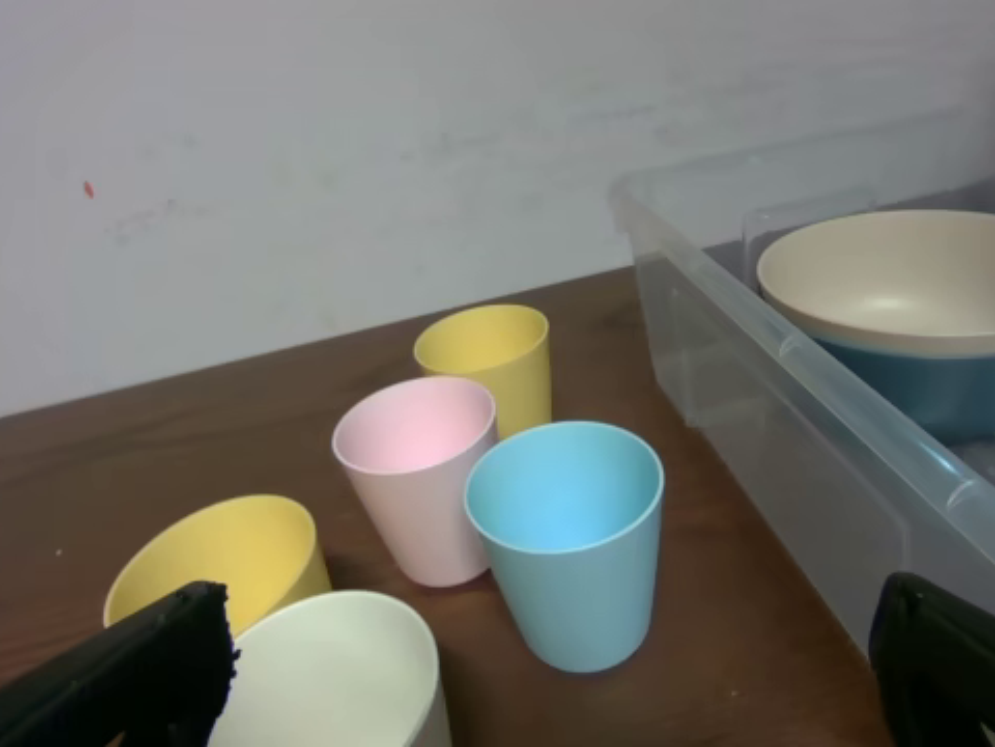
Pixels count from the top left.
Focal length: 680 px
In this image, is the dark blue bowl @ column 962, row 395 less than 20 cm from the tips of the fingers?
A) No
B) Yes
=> A
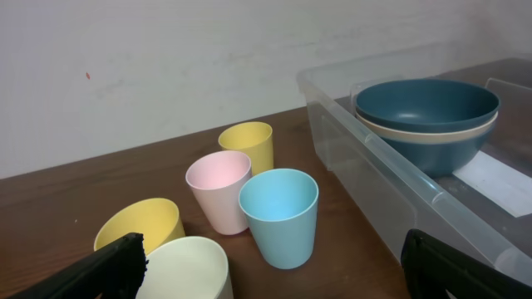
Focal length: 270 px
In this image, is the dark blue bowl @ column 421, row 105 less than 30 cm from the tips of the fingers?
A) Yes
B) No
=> B
